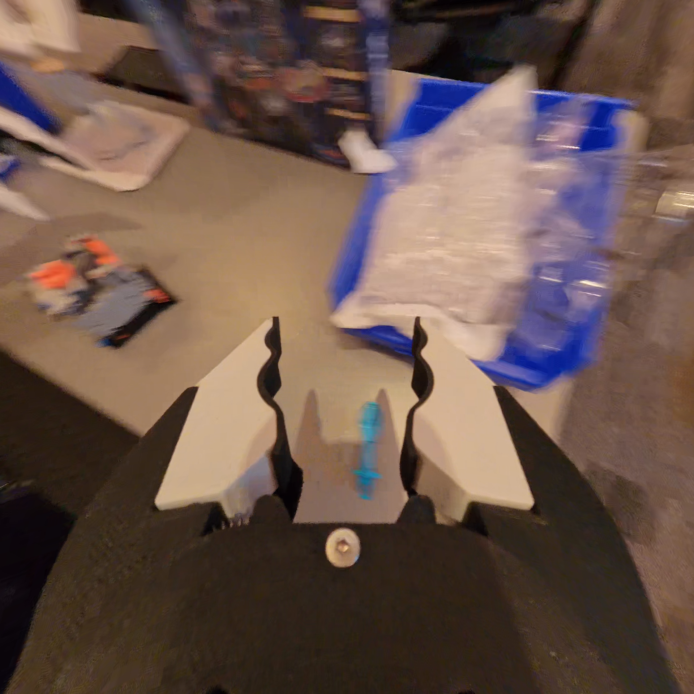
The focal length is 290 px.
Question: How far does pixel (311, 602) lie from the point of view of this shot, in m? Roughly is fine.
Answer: I'd say 0.04 m.

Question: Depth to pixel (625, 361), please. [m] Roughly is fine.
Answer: That's 0.97 m.

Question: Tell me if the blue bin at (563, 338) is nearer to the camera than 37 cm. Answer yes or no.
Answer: yes

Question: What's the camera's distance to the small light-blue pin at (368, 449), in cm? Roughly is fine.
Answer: Around 31 cm.

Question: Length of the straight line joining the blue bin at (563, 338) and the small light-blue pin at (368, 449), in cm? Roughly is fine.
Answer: Best guess: 21 cm.

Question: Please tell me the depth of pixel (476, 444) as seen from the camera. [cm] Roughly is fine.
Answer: The camera is 7 cm from pixel (476, 444).

